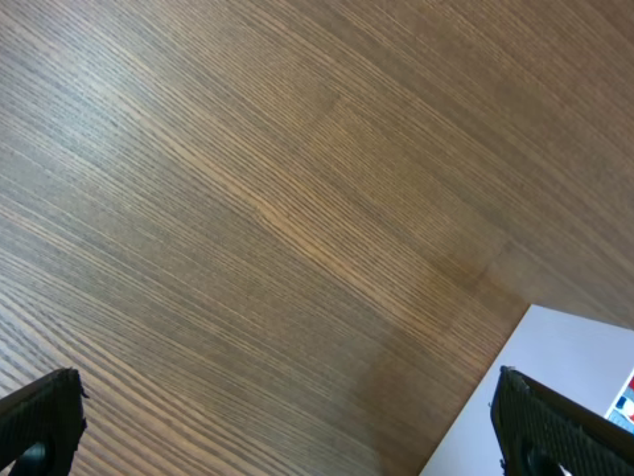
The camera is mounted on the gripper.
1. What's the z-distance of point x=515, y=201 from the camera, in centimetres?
That's 32.6 centimetres.
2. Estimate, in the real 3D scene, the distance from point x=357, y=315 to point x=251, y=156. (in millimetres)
I'd say 128 millimetres.
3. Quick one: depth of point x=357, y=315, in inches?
Around 11.7 inches.
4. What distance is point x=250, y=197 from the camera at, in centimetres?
About 27.5 centimetres from the camera.
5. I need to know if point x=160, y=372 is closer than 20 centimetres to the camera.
No.
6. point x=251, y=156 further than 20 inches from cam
No.
